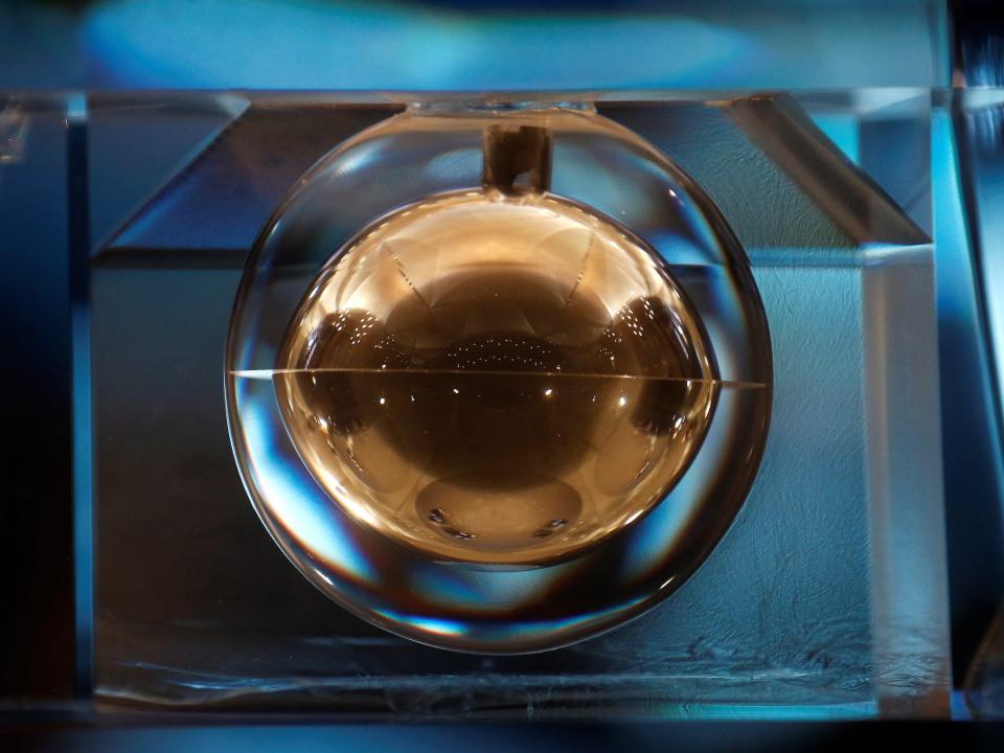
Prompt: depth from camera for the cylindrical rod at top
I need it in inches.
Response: Approximately 4.8 inches.

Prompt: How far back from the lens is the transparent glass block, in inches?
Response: Approximately 5.0 inches.

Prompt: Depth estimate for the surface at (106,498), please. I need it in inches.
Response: Approximately 5.1 inches.

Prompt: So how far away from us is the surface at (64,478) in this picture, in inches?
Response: Approximately 5.1 inches.

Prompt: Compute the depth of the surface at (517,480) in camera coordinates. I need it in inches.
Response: Approximately 4.4 inches.

